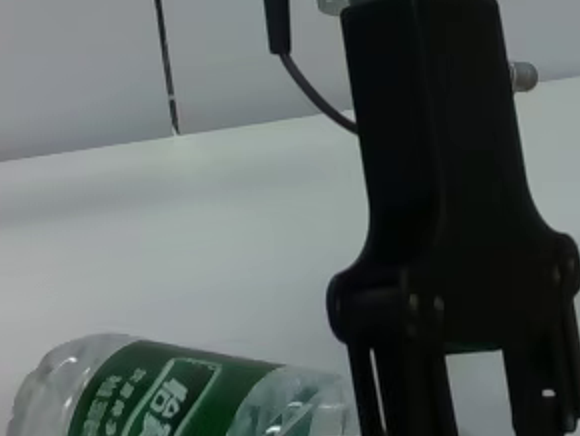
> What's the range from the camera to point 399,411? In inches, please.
11.3
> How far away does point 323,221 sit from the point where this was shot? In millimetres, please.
651
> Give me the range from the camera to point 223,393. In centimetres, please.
34.9
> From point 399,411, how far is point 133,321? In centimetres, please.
28.4
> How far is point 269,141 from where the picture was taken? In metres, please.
0.808
